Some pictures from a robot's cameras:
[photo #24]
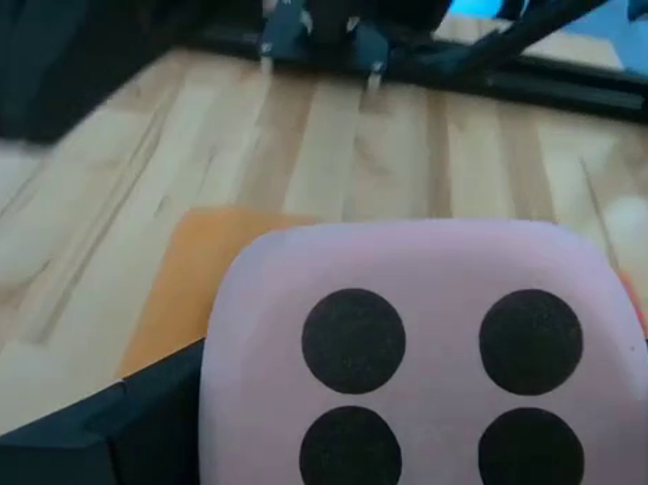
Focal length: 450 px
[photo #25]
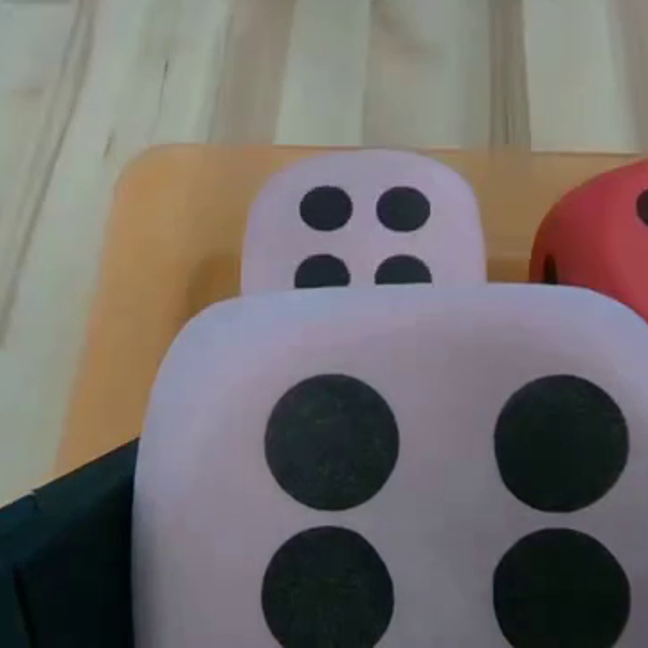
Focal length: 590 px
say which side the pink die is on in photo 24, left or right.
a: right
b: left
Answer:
a: right
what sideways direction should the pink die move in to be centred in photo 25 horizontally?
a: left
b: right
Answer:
a: left
